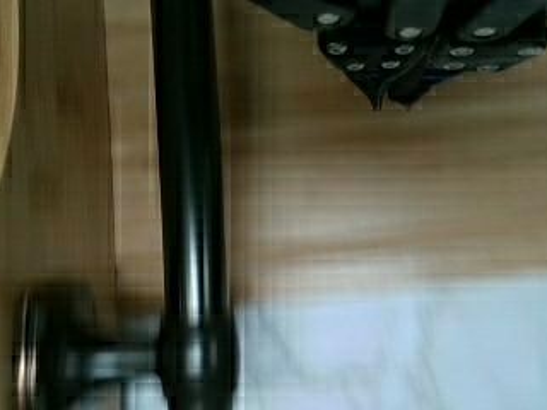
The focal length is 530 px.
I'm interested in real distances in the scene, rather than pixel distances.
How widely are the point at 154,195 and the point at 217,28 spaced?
84 mm

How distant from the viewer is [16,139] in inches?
6.71

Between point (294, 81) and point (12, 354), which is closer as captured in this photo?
point (12, 354)

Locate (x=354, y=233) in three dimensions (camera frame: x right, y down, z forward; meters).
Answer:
(0.037, 0.013, 0.239)

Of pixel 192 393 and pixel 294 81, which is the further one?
pixel 294 81

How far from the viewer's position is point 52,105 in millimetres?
197

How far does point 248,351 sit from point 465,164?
132 mm

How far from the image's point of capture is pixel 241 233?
0.801ft

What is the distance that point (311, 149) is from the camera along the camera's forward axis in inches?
9.49

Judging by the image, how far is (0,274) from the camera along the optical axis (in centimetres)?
15.8

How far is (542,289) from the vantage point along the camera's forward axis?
239 millimetres

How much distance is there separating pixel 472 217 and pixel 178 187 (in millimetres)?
133

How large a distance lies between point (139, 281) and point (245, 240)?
0.173 ft

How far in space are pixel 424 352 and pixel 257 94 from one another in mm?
142

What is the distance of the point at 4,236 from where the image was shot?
16.1 centimetres

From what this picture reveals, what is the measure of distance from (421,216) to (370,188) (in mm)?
26

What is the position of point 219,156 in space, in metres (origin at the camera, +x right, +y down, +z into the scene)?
(-0.020, -0.018, 0.192)

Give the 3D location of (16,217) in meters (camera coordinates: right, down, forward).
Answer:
(-0.080, 0.004, 0.168)

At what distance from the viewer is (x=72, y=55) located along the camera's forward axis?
21.6cm

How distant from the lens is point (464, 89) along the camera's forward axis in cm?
23.5

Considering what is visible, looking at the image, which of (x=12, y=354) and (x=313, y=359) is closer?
(x=12, y=354)
